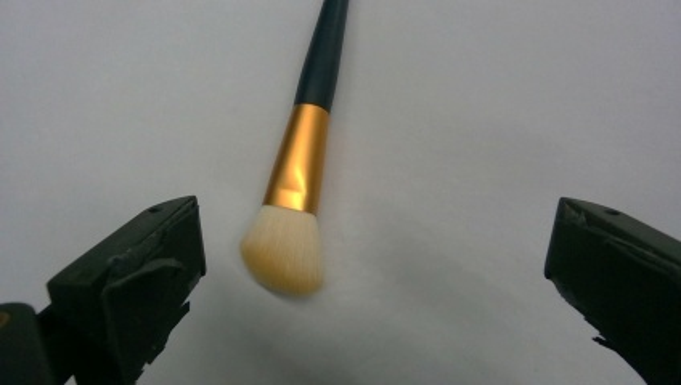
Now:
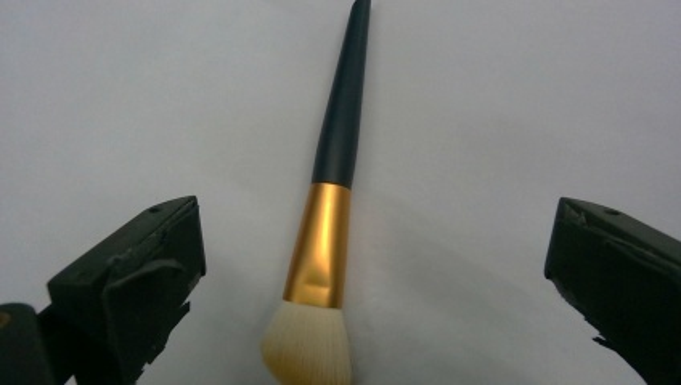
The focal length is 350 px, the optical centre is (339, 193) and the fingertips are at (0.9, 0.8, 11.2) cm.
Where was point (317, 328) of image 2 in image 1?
[292, 227]
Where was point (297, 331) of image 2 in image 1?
[276, 229]
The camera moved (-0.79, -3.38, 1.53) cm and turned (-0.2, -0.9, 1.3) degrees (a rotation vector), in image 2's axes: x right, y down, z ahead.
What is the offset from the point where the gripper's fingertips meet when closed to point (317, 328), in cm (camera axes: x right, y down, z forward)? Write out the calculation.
Same point in image 1: (292, 227)
Lens distortion: small
Without the rotation = (292, 227) rotated by (0.2, 0.9, -1.3) degrees = (298, 227)
Shift in y = 227 - 328 = -101 px
Pixels from centre = 227 - 193 = 34 px
Depth = (focal length * move down - pixels from centre * move ahead) / shift = (350 * (-3.38) - 34 * 1.53) / (-101) = (-1183 - 52.02) / (-101) = -1235.02 / (-101) = 12.2 cm
Right of the camera = (x - centre x) * depth / focal length = (317 - 339) * 12.2 / 350 = -0.8 cm
Down from the camera = (y - centre y) * depth / focal length = (328 - 193) * 12.2 / 350 = 4.7 cm
Offset = (right, down, depth) - fingertips = (-0.8, 4.7, 12.2) - (0.9, 0.8, 11.2) = (-1.7, 3.9, 1.0) cm
Between the fingers? no
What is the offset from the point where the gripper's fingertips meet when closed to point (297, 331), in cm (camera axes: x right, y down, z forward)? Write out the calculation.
Same point in image 1: (276, 229)
Lens distortion: small
Without the rotation = (276, 229) rotated by (0.2, 0.9, -1.3) degrees = (282, 229)
Shift in y = 229 - 331 = -102 px
Pixels from centre = 229 - 193 = 36 px
Depth = (focal length * move down - pixels from centre * move ahead) / shift = (350 * (-3.38) - 36 * 1.53) / (-102) = (-1183 - 55.08) / (-102) = -1238.08 / (-102) = 12.1 cm
Right of the camera = (x - centre x) * depth / focal length = (297 - 339) * 12.1 / 350 = -1.5 cm
Down from the camera = (y - centre y) * depth / focal length = (331 - 193) * 12.1 / 350 = 4.8 cm
Offset = (right, down, depth) - fingertips = (-1.5, 4.8, 12.1) - (0.9, 0.8, 11.2) = (-2.4, 4.0, 0.9) cm
Between the fingers? no
